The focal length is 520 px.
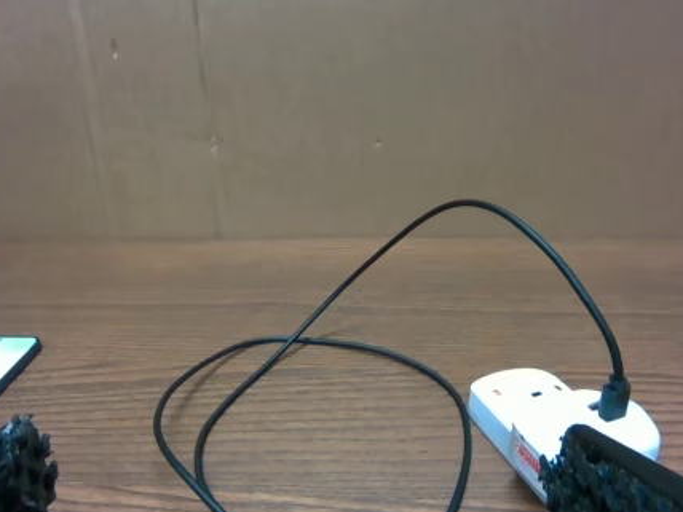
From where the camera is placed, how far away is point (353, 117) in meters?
0.579

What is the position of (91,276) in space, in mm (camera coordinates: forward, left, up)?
(553, 276, -23)

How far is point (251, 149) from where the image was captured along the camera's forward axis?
1.961 ft

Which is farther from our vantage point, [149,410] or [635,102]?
[635,102]

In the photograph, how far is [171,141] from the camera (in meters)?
0.598

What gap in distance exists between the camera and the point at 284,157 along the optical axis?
600mm

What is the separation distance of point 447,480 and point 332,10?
0.453 meters

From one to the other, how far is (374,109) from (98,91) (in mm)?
316

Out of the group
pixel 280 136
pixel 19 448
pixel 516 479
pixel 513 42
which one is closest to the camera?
pixel 19 448

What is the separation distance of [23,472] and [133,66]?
0.571m

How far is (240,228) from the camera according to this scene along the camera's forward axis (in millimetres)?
640

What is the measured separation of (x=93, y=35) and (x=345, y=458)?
51.4 centimetres

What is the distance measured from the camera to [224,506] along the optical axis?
0.959 ft

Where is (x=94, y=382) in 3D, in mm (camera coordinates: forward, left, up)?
(391, 193, -99)

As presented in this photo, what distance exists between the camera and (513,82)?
55.8cm

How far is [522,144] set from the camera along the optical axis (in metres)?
0.585

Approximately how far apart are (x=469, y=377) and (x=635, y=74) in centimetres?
38.0

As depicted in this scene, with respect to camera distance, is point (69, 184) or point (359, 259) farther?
point (69, 184)

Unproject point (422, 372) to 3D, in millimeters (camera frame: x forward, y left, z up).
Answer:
(399, -61, -89)

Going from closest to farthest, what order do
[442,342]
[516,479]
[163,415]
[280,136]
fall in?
[516,479]
[163,415]
[442,342]
[280,136]

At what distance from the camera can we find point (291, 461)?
0.321 meters

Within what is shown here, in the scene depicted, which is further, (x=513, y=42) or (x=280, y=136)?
(x=280, y=136)

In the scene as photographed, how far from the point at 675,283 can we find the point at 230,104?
1.619 feet
